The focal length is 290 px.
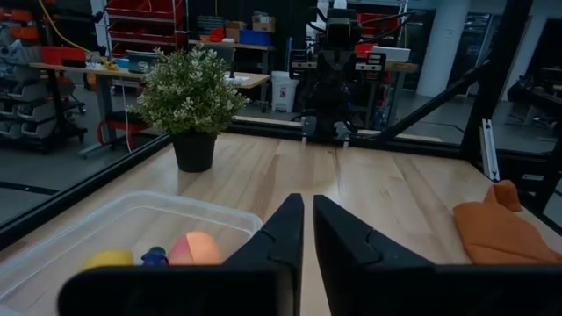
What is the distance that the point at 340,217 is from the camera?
3.30 inches

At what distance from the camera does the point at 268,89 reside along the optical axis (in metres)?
5.058

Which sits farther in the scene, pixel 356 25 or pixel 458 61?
pixel 458 61

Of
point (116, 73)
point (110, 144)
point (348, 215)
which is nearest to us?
point (348, 215)

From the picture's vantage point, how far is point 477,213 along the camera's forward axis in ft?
1.407

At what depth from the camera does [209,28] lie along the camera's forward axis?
16.817 feet

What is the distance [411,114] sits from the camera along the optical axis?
28.68 inches

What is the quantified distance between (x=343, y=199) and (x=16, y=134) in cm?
378.6

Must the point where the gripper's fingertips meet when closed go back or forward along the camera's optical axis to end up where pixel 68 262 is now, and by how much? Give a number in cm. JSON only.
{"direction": "forward", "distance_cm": 18.9}

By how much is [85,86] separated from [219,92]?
181.58 inches

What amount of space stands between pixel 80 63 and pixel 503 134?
17.044 feet

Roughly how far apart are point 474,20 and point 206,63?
601.6 cm

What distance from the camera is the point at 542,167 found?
0.747m

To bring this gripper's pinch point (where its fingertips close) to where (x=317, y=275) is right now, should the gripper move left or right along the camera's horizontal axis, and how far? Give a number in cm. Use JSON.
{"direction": "right", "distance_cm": 2.8}

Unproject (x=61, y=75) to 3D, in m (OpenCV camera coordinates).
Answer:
(-2.378, -0.918, 3.025)

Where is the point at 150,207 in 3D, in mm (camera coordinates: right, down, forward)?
(-186, 65, 399)

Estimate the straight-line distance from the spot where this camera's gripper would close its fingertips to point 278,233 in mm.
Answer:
39

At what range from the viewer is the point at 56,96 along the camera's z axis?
2.996 m

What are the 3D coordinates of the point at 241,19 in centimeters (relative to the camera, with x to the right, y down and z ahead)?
(-74.0, -254.9, 509.7)

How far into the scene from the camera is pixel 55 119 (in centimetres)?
308.3

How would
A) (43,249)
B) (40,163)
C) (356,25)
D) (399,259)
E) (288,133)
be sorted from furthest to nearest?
(40,163)
(288,133)
(356,25)
(43,249)
(399,259)

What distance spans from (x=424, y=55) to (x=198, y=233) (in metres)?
5.838

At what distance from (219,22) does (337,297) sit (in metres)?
5.736

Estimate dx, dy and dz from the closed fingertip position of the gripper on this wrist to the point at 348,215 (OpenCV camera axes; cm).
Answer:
(0.9, -0.3, -2.5)

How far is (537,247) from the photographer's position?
369mm

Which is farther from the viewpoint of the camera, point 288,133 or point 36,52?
point 36,52

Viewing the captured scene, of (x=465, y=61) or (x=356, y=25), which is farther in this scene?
(x=465, y=61)
